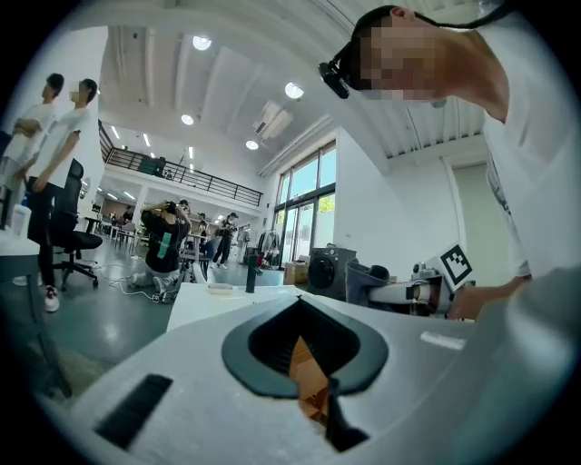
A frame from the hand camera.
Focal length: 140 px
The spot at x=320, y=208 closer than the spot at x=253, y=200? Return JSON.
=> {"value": true}
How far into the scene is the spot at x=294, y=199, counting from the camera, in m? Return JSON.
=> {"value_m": 5.02}
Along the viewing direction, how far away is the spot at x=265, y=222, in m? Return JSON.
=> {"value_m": 6.10}
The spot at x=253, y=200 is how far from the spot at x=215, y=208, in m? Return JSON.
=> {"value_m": 1.95}
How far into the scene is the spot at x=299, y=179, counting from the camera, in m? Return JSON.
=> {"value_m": 5.36}
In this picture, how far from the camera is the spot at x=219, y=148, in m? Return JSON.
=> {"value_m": 5.69}
